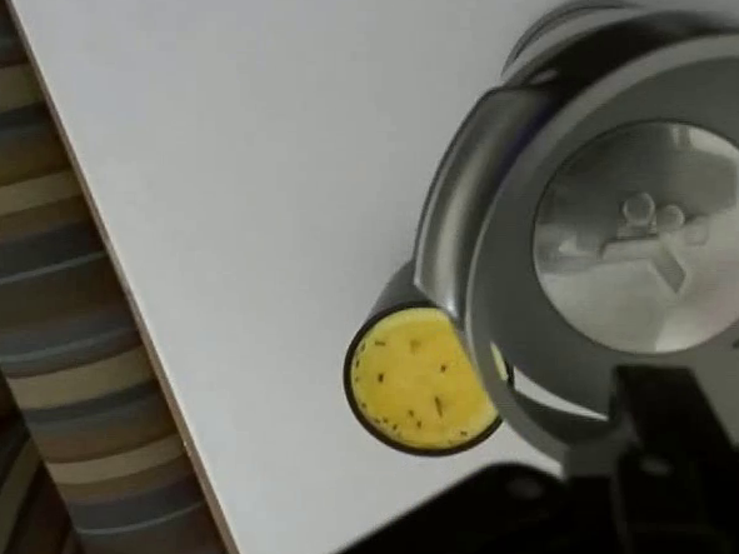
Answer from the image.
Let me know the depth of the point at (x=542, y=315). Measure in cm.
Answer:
Close to 22.5 cm.
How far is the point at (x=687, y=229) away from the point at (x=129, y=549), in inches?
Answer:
Best guess: 24.0 in.
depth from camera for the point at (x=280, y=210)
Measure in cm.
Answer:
The depth is 57.1 cm.
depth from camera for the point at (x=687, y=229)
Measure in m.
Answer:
Depth: 0.218 m.
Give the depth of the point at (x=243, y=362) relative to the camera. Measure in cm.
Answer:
Around 60.8 cm.
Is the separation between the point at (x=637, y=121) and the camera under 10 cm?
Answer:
Nope.
